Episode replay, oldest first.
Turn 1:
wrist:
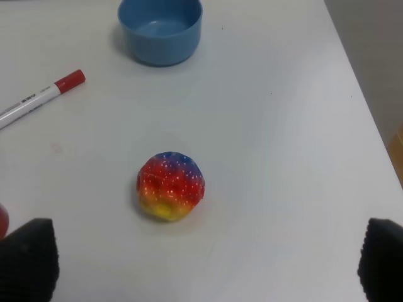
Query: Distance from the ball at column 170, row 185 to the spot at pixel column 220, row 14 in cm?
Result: Just about 34.9 centimeters.
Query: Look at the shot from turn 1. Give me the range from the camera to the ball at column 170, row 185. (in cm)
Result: 35.8 centimeters.
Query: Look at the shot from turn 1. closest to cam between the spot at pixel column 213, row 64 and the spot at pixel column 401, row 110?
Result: The spot at pixel column 213, row 64 is closer.
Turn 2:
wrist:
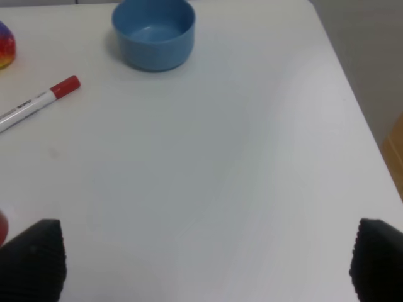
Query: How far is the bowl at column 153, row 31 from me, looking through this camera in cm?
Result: Depth: 56.7 centimeters.
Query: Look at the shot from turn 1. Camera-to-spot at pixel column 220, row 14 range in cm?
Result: Estimated at 59.6 centimeters.
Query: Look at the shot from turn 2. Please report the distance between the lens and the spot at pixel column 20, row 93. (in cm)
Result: Depth: 49.5 centimeters.
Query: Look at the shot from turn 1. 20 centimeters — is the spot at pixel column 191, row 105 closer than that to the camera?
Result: no
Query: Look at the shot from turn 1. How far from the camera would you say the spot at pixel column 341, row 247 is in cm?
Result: Depth: 37.7 centimeters.
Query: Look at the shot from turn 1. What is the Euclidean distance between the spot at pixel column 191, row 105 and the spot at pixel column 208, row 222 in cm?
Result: Somewhere around 16.3 centimeters.
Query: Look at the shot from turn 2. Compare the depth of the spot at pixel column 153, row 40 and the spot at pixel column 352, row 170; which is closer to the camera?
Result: The spot at pixel column 352, row 170 is the nearer one.
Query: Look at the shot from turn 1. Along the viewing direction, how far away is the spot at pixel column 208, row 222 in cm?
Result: I'd estimate 39.2 centimeters.
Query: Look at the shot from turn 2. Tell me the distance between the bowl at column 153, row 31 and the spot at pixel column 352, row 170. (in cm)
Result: I'd say 34.3 centimeters.
